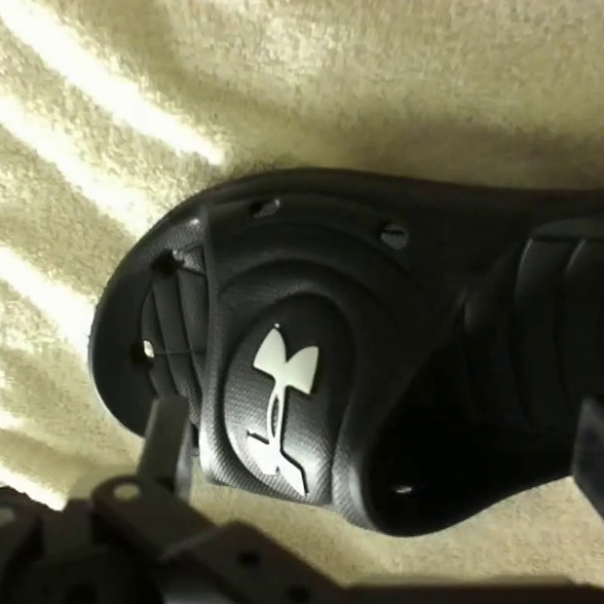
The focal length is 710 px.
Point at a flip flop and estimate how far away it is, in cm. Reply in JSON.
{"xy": [384, 322], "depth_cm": 20.8}
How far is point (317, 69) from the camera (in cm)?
23.9
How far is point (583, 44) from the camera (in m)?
0.21
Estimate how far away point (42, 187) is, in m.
0.31
